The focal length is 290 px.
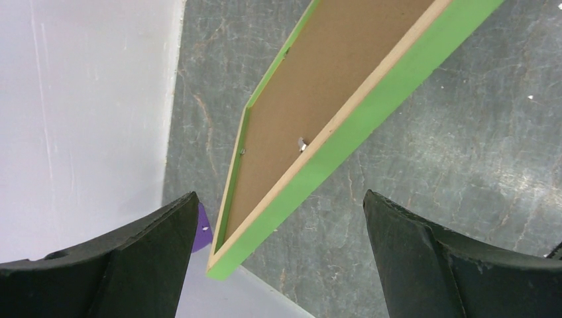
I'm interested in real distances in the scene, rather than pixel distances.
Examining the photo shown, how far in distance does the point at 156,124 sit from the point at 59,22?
0.26 m

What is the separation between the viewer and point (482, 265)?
0.198 ft

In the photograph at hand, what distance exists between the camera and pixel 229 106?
1.861 ft

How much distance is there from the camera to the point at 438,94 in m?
0.39

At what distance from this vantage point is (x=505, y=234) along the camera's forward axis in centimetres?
39.8

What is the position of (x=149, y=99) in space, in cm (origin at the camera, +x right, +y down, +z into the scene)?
(-28.7, -12.9, 60.1)

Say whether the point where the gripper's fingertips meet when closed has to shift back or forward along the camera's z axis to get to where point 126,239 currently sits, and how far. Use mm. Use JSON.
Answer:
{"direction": "back", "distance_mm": 65}

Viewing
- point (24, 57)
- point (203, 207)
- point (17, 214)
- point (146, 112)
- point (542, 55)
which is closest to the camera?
point (542, 55)

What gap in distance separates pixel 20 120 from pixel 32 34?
12.8 centimetres

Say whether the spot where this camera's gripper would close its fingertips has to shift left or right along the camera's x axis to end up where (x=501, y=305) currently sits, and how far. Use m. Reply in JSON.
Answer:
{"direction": "right", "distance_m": 0.046}

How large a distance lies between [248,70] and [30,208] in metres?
0.45

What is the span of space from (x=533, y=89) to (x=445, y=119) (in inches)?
3.84

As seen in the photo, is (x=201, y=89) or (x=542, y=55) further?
(x=201, y=89)

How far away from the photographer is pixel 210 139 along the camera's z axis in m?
0.62

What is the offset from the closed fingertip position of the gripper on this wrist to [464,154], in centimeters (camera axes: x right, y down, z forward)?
(25.0, -2.6, 24.5)

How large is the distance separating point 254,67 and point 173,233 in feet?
1.47

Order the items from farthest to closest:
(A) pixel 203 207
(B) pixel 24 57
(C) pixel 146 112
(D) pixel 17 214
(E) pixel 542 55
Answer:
(A) pixel 203 207 > (C) pixel 146 112 > (D) pixel 17 214 > (B) pixel 24 57 > (E) pixel 542 55

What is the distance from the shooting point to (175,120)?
65.2 cm

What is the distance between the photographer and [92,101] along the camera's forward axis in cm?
50.6

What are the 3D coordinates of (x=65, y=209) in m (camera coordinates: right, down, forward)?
(-0.429, 0.096, 0.553)

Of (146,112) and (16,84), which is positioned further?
(146,112)

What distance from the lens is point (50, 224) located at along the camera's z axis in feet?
1.77

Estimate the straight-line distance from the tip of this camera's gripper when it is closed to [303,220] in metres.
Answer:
0.42

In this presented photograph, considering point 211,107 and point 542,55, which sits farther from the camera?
point 211,107

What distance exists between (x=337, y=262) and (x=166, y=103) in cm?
49.7

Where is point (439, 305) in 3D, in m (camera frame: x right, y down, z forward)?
(0.042, 0.040, 0.078)

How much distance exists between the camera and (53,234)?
1.823 feet
